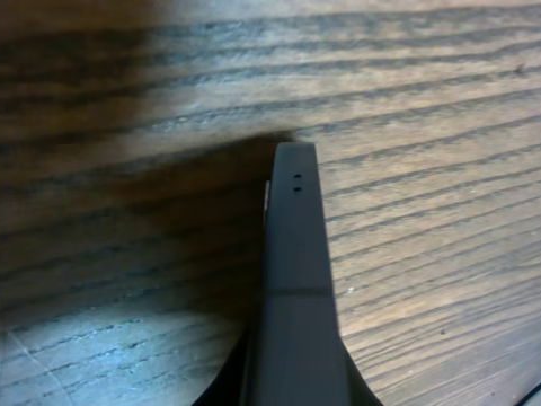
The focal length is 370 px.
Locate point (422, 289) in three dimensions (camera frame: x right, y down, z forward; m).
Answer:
(0.054, 0.031, 0.127)

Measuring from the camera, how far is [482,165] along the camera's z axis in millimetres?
108

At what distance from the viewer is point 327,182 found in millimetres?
86

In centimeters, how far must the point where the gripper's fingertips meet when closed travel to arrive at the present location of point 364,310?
3.4

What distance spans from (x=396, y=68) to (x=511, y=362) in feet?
0.722

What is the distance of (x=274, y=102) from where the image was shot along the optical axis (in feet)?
0.235

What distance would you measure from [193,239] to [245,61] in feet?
0.123

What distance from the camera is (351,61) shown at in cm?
7.4

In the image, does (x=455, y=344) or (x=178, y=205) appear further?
(x=455, y=344)

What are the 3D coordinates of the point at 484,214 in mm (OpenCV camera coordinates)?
(74, 4, 122)

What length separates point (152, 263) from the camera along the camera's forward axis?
0.078m

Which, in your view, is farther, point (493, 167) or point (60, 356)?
point (493, 167)

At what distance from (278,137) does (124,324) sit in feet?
0.173

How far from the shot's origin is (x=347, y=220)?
95 millimetres

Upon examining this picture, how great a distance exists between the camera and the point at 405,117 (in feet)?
0.285

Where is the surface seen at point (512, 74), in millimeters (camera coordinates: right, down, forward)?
(66, -35, 95)

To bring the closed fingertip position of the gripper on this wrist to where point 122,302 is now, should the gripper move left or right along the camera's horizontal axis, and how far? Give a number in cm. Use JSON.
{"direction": "left", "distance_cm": 3.7}

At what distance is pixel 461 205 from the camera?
0.372 ft

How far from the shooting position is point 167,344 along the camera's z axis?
0.296ft

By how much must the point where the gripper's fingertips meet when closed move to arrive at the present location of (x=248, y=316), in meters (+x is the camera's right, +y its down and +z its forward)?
(-0.012, -0.004, 0.002)

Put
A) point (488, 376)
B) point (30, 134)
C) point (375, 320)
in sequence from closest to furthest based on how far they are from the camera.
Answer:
point (30, 134)
point (375, 320)
point (488, 376)

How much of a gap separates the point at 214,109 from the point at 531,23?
0.085 meters

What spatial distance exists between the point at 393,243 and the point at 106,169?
0.262 ft

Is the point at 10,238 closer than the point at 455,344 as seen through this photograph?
Yes

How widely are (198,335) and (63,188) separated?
0.049m

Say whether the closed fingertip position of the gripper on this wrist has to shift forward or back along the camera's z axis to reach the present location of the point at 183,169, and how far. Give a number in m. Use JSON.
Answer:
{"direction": "back", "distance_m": 0.024}

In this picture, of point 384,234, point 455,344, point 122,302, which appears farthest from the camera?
point 455,344
